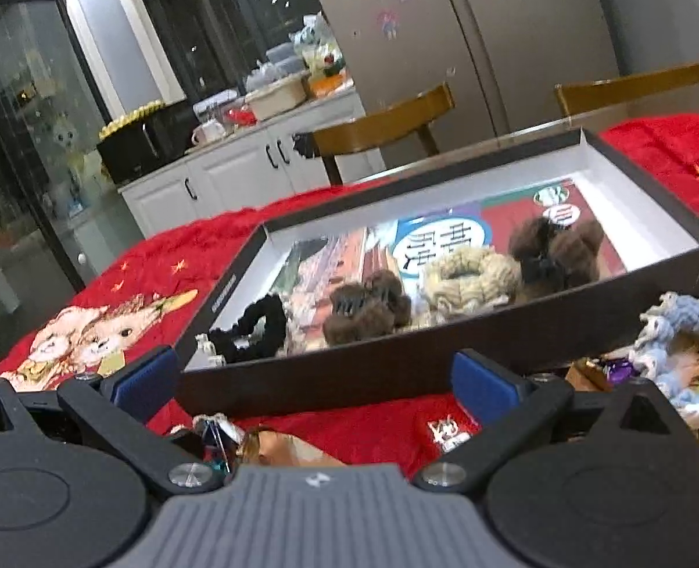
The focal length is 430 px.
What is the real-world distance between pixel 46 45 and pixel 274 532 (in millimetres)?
2725

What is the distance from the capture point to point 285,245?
426 millimetres

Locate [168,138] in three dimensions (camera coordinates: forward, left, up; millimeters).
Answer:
(1911, 883, 706)

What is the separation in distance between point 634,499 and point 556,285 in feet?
0.579

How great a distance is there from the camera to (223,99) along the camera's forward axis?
2.060m

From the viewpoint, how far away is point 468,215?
0.348m

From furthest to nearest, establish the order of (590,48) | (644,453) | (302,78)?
(302,78) > (590,48) > (644,453)

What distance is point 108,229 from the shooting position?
2.116 m

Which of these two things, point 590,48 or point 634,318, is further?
point 590,48

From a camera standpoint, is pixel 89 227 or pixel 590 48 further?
pixel 89 227

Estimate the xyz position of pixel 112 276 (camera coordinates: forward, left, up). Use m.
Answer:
(0.639, 0.388, 0.006)

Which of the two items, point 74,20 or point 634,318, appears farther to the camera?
point 74,20

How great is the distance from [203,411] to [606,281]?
237mm

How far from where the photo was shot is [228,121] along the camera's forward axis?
197.0cm

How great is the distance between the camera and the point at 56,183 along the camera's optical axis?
179.1 cm

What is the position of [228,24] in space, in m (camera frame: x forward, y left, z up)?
(1.999, 0.648, 1.412)

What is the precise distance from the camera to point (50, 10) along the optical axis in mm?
1705

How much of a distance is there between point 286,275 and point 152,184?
1938 mm

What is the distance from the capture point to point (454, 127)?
1364 mm

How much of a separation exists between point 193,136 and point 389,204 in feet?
6.326

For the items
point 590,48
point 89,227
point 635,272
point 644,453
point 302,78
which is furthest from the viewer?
point 89,227

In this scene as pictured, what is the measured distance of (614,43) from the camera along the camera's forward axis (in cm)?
116.8

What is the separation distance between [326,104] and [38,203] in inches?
56.20
